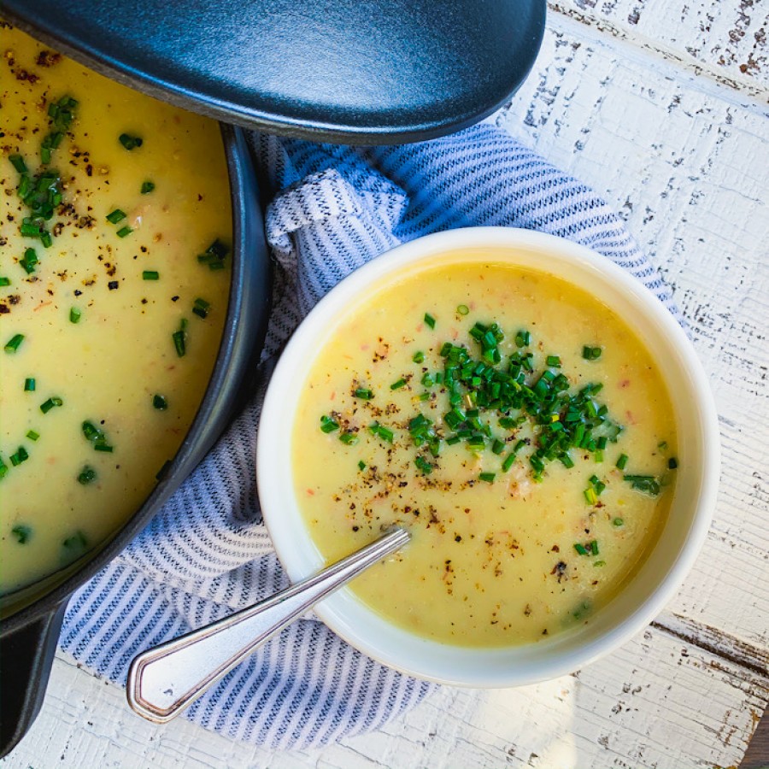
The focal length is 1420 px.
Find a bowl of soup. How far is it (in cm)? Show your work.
Location: (490, 454)
Edges: (322, 300), (657, 611)
Span in pixels = sqrt((657 - 322)**2 + (611 - 300)**2) = 457 px
Physical span ~ 13.7 cm
Depth = focal length * physical span / span in pixels = 1420 * 13.7 / 457 = 42.6 cm
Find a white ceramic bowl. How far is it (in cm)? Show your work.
Location: (647, 576)
Edges: (319, 607), (684, 337)
Span in pixels = sqrt((684 - 319)**2 + (607 - 337)**2) = 454 px
Physical span ~ 13.5 cm
Depth = focal length * physical span / span in pixels = 1420 * 13.5 / 454 = 42.2 cm
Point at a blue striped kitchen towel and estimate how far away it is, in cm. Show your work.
Location: (223, 492)
Edges: (189, 714), (458, 133)
Span in pixels = sqrt((458 - 189)**2 + (714 - 133)**2) = 640 px
Physical span ~ 21.6 cm
Depth = focal length * physical span / span in pixels = 1420 * 21.6 / 640 = 47.9 cm
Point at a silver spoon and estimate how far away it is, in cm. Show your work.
Location: (234, 636)
Edges: (129, 703), (406, 531)
Span in pixels = sqrt((406 - 129)**2 + (703 - 531)**2) = 326 px
Physical span ~ 9.5 cm
Depth = focal length * physical span / span in pixels = 1420 * 9.5 / 326 = 41.4 cm
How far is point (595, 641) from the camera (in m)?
0.429
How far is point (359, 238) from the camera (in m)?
0.458
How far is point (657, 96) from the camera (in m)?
0.505
